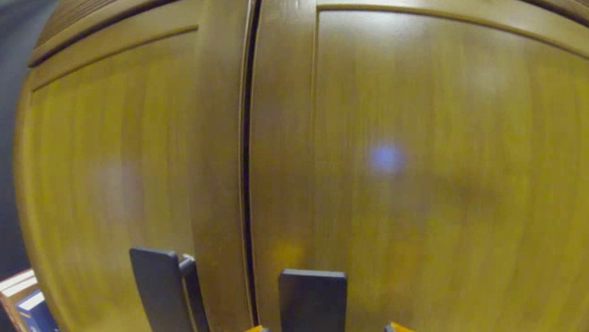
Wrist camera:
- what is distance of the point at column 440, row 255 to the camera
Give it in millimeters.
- about 131 mm
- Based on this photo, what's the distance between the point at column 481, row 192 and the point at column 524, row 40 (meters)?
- about 0.113 m
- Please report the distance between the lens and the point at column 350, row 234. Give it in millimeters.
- about 141 mm
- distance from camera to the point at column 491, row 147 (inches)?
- about 4.8 in
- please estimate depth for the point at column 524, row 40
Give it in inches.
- about 4.5 in
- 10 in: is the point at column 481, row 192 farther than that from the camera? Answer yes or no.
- no
